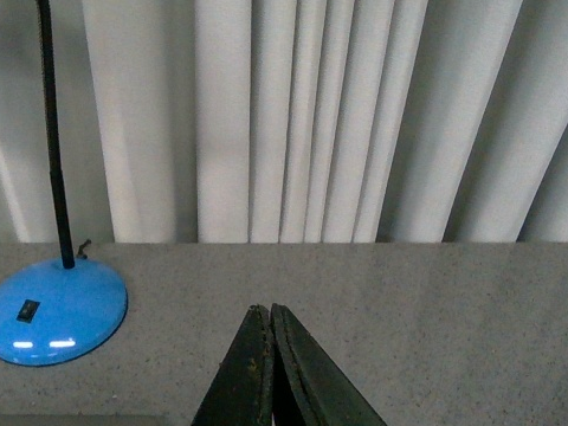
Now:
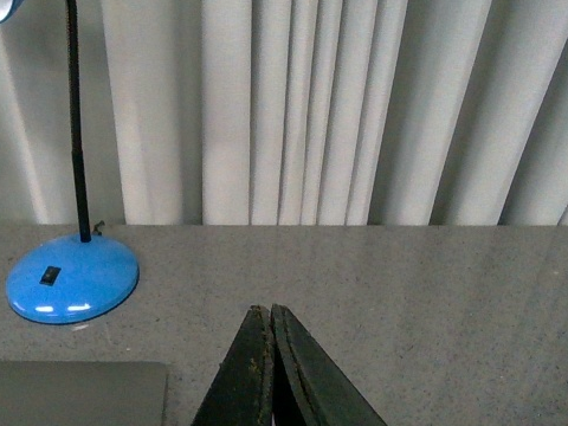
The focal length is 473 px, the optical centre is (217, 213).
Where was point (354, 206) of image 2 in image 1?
[362, 222]
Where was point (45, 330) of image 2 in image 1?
[22, 374]
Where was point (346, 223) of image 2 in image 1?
[353, 240]
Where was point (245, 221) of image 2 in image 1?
[244, 239]
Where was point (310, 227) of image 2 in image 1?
[315, 245]
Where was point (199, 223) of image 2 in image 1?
[194, 241]
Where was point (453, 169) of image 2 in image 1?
[470, 182]
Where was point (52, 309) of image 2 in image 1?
[31, 346]
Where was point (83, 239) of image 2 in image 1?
[66, 265]
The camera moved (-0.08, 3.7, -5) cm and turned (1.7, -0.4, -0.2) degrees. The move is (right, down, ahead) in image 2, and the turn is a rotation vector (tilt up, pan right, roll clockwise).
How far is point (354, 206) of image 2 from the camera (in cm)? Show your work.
Same point in image 1: (362, 222)
Lens distortion: small
Without the rotation = (362, 222) rotated by (-1.7, 0.4, 0.2) degrees = (366, 237)
Shift in y = 237 - 206 = 31 px
Pixels from centre = 237 - 213 = 24 px
Depth = (focal length * move down - pixels from centre * move ahead) / shift = (473 * 3.7 - 24 * (-5)) / 31 = (1750.1 - (-120)) / 31 = 1870.1 / 31 = 60.3 cm
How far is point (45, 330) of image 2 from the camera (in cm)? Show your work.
Same point in image 1: (22, 374)
Lens distortion: small
Without the rotation = (22, 374) rotated by (-1.7, 0.4, 0.2) degrees = (23, 389)
Shift in y = 389 - 330 = 59 px
Pixels from centre = 389 - 213 = 176 px
Depth = (focal length * move down - pixels from centre * move ahead) / shift = (473 * 3.7 - 176 * (-5)) / 59 = (1750.1 - (-880)) / 59 = 2630.1 / 59 = 44.6 cm
